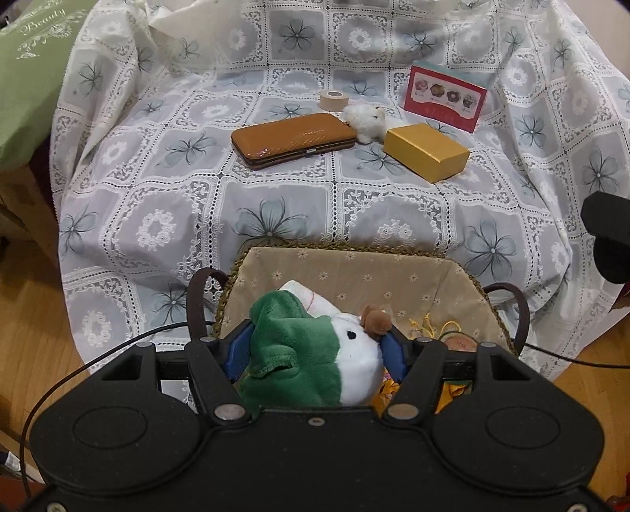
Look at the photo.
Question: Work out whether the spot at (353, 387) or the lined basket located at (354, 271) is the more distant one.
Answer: the lined basket located at (354, 271)

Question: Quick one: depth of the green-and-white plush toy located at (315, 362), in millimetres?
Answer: ~117 millimetres

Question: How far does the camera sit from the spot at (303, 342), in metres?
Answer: ~0.119 metres

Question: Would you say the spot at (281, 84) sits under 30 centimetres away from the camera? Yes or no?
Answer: no

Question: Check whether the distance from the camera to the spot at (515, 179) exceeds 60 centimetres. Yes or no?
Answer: no

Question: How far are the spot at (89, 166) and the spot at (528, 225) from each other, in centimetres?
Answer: ~60.2 centimetres

